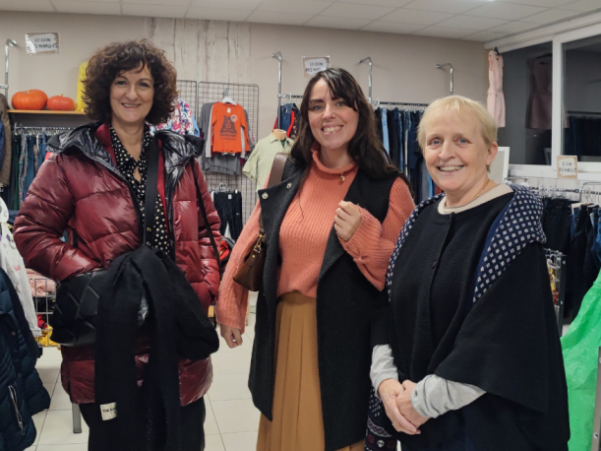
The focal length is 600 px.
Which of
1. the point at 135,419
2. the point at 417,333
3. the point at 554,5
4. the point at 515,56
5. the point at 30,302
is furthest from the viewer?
the point at 515,56

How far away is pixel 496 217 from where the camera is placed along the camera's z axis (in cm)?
131

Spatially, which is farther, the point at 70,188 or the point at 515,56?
the point at 515,56

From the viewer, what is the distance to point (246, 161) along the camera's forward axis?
20.0 feet

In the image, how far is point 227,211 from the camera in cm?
588

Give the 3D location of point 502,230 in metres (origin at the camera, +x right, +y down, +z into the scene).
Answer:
(0.43, 0.01, 1.27)

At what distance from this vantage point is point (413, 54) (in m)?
6.99

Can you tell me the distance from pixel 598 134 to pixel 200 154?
497 cm

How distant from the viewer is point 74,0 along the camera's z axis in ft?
18.1

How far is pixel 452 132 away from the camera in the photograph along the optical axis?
55.8 inches

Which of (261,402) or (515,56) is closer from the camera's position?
(261,402)

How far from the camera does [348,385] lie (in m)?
1.65

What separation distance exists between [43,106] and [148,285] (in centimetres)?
484

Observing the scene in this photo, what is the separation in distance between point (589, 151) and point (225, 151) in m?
3.60

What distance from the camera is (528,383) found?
4.02 ft

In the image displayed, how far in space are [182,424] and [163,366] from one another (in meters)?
0.23

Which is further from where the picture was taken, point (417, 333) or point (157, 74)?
point (157, 74)

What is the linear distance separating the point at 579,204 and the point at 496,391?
3442 millimetres

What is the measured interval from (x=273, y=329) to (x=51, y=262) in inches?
25.2

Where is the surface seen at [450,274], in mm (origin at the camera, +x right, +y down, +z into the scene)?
(335, 109, 1330)

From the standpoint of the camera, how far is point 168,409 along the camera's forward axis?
5.45 feet

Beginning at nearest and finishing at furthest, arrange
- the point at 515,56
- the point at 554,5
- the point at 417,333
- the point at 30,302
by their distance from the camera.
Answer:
the point at 417,333
the point at 30,302
the point at 554,5
the point at 515,56

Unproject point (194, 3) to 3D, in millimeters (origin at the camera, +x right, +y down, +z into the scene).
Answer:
(-984, -2059, 5592)
